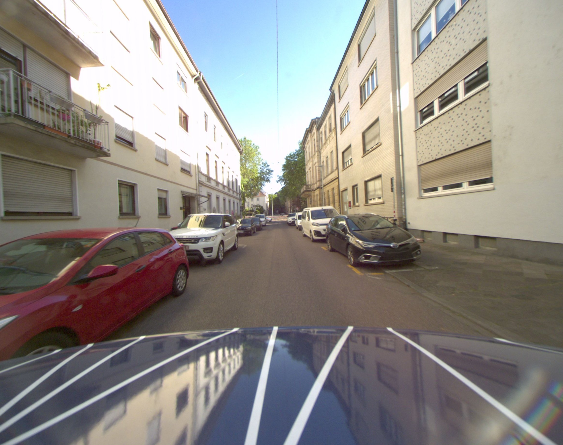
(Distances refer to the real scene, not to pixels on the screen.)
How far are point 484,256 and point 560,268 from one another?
70.1 inches

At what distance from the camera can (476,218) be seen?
670 cm

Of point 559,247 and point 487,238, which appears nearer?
point 559,247

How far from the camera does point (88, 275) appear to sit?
2.58 m

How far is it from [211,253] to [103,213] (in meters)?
4.36

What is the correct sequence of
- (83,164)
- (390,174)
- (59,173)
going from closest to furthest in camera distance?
(59,173) → (83,164) → (390,174)

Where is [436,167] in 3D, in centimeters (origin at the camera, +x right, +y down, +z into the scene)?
(576, -206, 837)

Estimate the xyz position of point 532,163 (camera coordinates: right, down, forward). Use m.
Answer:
(5.69, -1.35, 5.14)

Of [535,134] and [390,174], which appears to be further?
[390,174]

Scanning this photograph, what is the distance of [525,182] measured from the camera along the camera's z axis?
17.5 feet

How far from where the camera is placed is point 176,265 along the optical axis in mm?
4420

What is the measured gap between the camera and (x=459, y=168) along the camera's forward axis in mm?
7302

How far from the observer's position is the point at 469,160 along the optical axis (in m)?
6.91

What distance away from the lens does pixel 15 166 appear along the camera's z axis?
514 cm

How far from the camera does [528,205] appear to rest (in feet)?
17.4

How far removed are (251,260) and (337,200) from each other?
1542 centimetres

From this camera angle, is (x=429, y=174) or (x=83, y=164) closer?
(x=83, y=164)

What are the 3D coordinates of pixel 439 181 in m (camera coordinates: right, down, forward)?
(5.78, -1.51, 8.27)

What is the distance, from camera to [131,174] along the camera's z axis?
30.0 ft

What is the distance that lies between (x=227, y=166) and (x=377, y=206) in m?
19.6

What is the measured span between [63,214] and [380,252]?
29.4ft

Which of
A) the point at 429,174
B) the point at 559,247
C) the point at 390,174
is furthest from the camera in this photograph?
the point at 390,174

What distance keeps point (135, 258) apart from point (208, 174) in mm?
18072
